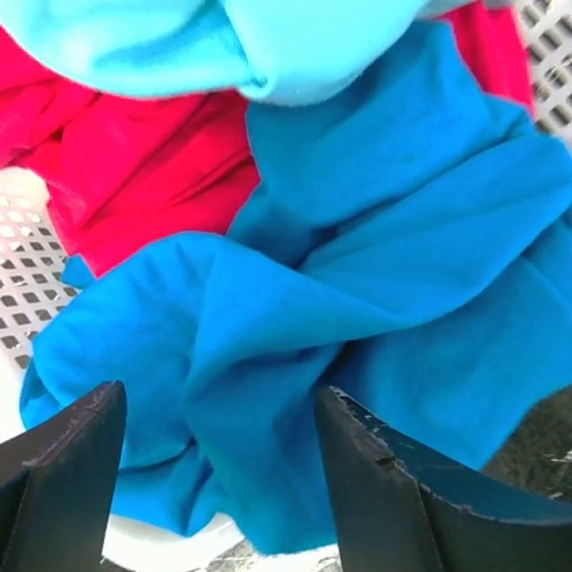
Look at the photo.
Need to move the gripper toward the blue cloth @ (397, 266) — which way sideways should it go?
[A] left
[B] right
[B]
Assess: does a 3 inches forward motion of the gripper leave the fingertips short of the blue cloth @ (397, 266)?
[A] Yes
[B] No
[B]
